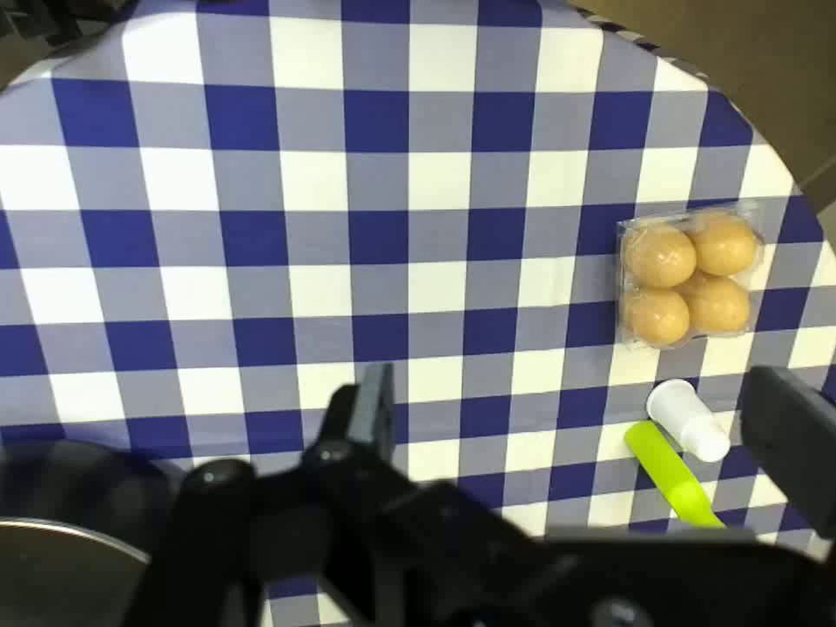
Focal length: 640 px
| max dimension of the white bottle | 84 mm |
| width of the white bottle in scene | 39 mm |
